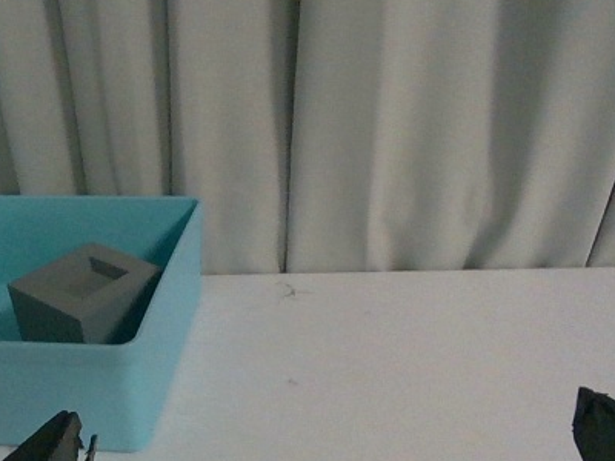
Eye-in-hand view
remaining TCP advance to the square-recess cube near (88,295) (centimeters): 33.0
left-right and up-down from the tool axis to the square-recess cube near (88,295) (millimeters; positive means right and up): (-139, -180)
